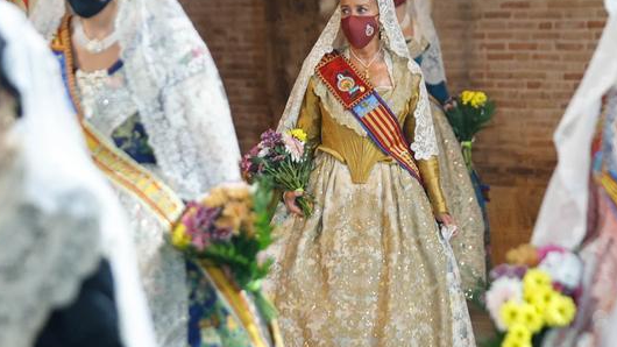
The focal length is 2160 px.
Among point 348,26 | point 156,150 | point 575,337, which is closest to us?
point 575,337

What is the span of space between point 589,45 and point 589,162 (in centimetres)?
891

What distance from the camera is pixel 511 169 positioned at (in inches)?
577

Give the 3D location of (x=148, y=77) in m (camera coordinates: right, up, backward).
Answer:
(-0.46, 0.27, -6.14)

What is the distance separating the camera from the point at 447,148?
12433 mm

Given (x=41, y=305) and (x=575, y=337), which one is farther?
(x=575, y=337)

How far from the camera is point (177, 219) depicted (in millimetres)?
5928

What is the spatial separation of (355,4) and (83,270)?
5278mm

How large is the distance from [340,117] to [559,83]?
5.32m

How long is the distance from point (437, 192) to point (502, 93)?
5.51 meters

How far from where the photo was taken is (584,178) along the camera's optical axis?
17.8 feet

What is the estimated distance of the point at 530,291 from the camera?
4984 mm

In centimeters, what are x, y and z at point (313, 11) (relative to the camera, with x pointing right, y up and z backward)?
(4, 113, -1495)

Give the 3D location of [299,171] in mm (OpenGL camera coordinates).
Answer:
(-37, 7, -9115)

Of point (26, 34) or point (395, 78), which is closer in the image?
point (26, 34)

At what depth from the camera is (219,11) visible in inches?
658

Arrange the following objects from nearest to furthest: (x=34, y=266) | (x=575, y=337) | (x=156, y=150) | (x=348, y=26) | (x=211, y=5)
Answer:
(x=34, y=266) < (x=575, y=337) < (x=156, y=150) < (x=348, y=26) < (x=211, y=5)

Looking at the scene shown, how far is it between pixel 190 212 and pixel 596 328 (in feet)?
4.32

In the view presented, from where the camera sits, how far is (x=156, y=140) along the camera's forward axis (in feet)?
20.0

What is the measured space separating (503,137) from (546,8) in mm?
935

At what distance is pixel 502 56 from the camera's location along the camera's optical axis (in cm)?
1468

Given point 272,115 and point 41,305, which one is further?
point 272,115

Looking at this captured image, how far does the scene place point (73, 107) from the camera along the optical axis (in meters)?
6.12
